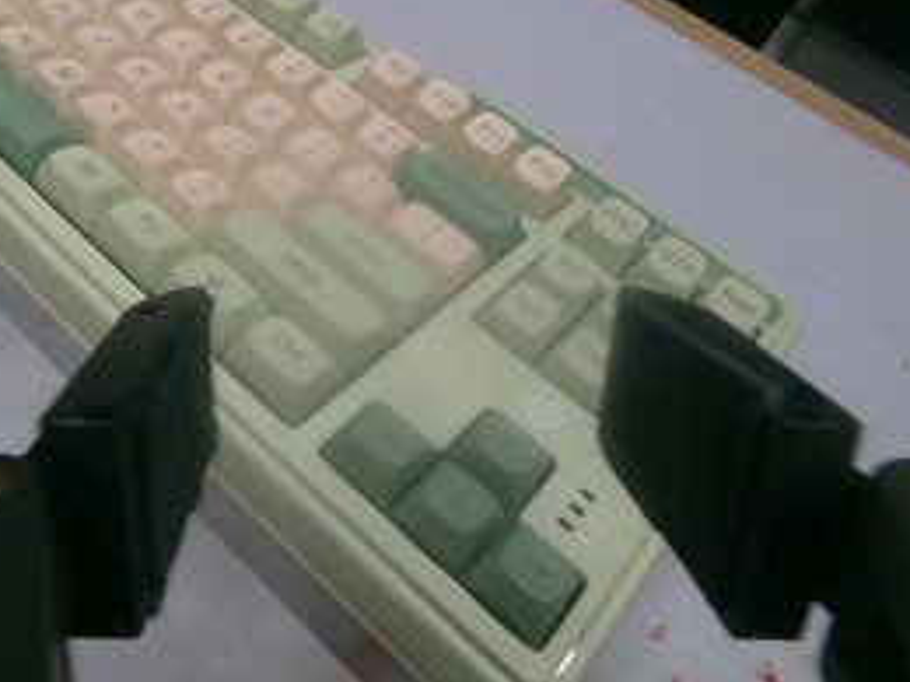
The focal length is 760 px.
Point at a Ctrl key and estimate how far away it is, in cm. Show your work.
Position in the image: (281, 365)
Opposite edges: (249, 332), (320, 404)
Apparent span = √((320 − 249)² + (404 − 332)²) = 101 px
Real span ≈ 2.2 cm
Distance = focal length × real span ÷ apparent span = 760 × 2.2 ÷ 101 = 16.6 cm
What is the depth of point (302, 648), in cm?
15.4
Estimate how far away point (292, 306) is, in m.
0.18
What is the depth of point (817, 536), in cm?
7.5
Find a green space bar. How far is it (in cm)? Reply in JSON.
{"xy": [19, 124], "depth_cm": 19.3}
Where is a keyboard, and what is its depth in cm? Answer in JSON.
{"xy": [162, 120], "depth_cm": 20.9}
